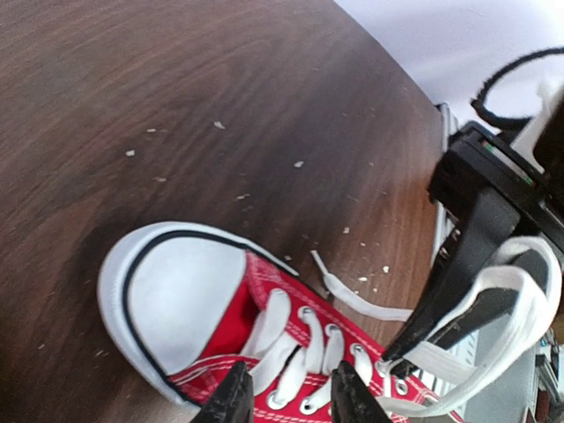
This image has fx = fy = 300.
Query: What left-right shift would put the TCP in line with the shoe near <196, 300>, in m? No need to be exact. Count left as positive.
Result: 0.04
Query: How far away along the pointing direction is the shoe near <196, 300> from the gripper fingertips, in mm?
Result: 25
